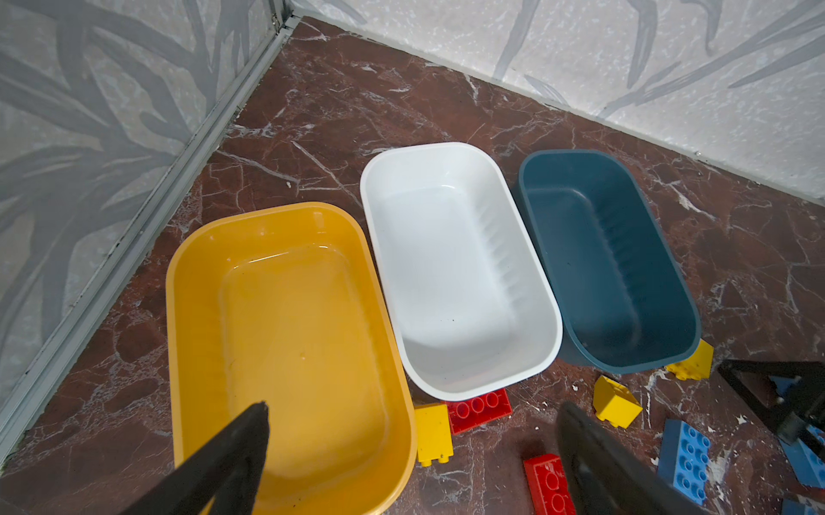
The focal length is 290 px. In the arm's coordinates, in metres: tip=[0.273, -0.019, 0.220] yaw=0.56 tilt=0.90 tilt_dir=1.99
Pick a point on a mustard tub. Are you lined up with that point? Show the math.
Mustard tub: pixel (191, 290)
Spot straight below the gripper: (369, 405)
Error right in the image ≈ -0.165 m
Error up in the image ≈ 0.089 m
Image right, in the arm's axes = (cos(yaw), sin(yaw)) = (cos(0.56), sin(0.56)) = (0.847, 0.531)
Image up, in the arm's axes = (-sin(yaw), cos(yaw)) = (-0.531, 0.847)
Move = error right × image right + error up × image up = -0.165 × (0.847, 0.531) + 0.089 × (-0.531, 0.847) = (-0.187, -0.012) m
Target = tip + move = (0.273, -0.019) + (-0.187, -0.012) = (0.086, -0.031) m
Distance to move = √((-0.187)² + (-0.012)²) = 0.187 m
Lined up (within 0.02 m)? 0.187 ≥ 0.02, so no
